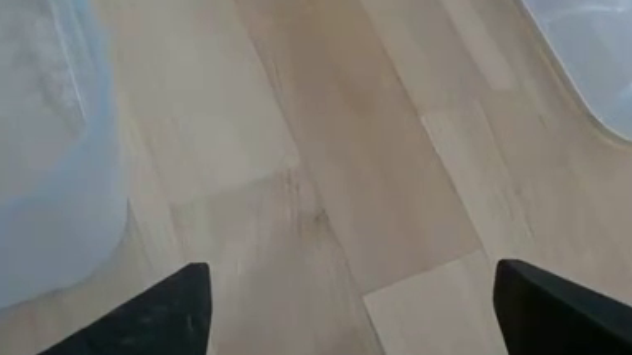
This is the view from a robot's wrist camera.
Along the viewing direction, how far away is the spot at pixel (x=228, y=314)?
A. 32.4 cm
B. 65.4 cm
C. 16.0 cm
C.
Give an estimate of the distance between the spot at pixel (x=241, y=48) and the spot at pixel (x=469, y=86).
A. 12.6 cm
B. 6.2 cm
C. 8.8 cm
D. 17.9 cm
C.
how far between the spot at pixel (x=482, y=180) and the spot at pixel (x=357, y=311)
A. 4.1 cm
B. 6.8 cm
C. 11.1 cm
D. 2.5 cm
B.
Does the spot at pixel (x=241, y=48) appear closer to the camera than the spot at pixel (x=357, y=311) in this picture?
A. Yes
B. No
B.
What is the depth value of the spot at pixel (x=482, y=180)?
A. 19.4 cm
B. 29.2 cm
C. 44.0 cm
A.
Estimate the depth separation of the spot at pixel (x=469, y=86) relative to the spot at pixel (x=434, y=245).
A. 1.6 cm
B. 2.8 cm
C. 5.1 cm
B.
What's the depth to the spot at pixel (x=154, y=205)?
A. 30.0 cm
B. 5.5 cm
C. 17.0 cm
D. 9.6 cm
C.
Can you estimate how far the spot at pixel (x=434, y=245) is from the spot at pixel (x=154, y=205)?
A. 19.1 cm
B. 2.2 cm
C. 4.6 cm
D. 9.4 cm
D.
